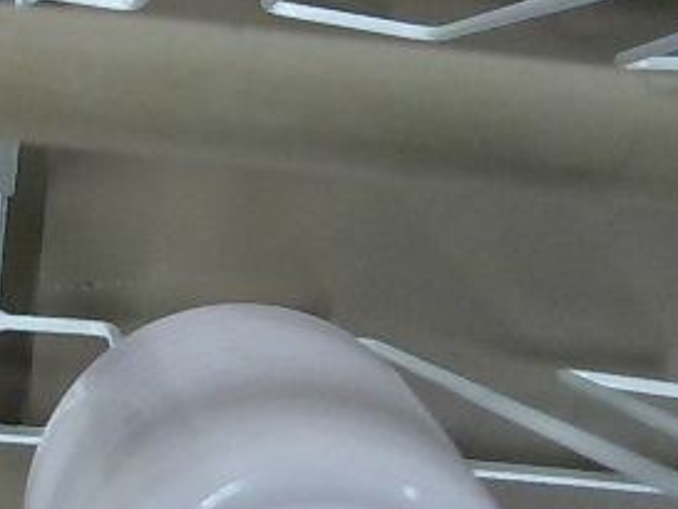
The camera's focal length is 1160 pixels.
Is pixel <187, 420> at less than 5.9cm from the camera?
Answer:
no
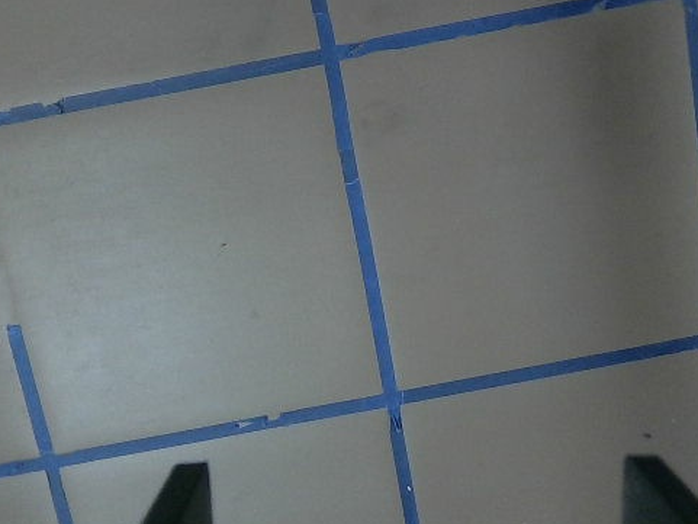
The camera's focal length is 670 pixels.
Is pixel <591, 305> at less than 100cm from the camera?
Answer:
yes
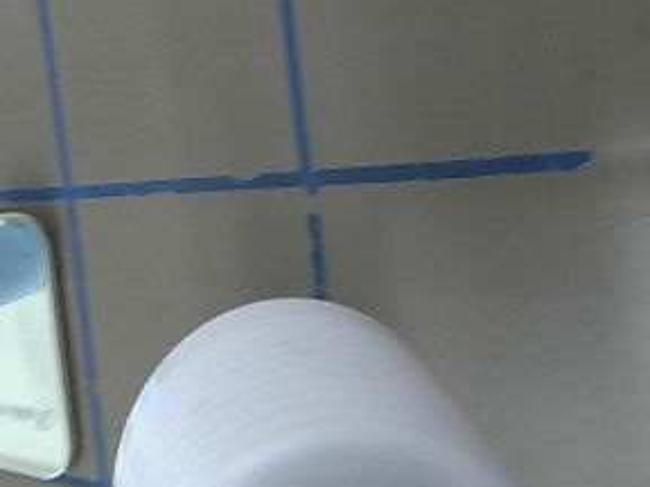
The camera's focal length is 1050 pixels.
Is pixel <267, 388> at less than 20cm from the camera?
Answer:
yes
